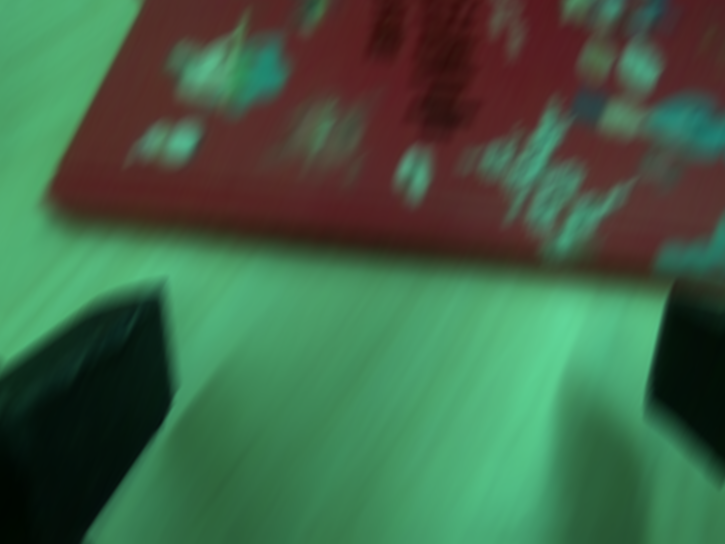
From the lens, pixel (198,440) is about 9.9cm away.
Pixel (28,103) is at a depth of 14.2cm.
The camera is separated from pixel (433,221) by 11.2cm.
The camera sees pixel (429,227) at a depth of 11.2cm.
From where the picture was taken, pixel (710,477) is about 9.7cm away.
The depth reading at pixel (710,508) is 9.4cm.
